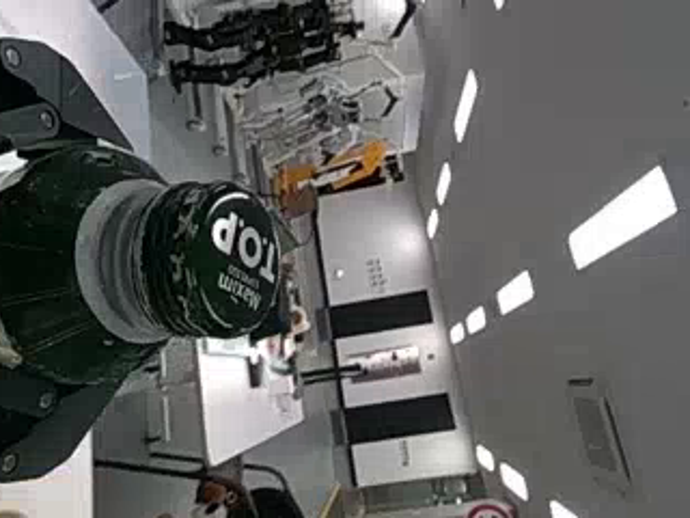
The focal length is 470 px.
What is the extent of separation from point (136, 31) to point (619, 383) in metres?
3.747

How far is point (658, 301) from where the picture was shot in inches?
102.46

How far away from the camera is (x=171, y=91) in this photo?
3.202 meters

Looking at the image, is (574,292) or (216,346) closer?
(216,346)

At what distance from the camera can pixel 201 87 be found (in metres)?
3.718

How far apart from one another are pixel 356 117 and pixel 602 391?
9.833 feet

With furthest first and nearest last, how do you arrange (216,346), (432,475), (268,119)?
(432,475) → (268,119) → (216,346)

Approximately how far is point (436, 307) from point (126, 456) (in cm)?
568.1

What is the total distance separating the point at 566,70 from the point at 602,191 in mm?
873

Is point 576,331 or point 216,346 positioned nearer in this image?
point 216,346

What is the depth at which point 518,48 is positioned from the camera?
12.545 feet

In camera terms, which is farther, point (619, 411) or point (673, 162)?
point (619, 411)

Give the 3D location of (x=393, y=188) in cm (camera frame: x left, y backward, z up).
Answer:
(-73.5, -723.3, 107.9)

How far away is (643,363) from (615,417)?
632 mm

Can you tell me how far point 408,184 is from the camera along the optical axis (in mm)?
7242

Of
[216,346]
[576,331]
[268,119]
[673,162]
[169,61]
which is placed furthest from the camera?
[268,119]

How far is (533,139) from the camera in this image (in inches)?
150.73

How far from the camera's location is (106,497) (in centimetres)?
178.7

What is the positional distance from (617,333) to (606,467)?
3.772 ft

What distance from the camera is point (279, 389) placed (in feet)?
5.586

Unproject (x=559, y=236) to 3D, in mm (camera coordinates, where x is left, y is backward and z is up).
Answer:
(-1648, -3658, 175)

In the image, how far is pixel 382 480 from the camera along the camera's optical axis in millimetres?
6876

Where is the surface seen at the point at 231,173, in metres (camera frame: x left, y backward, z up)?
(1.041, -4.250, 0.782)
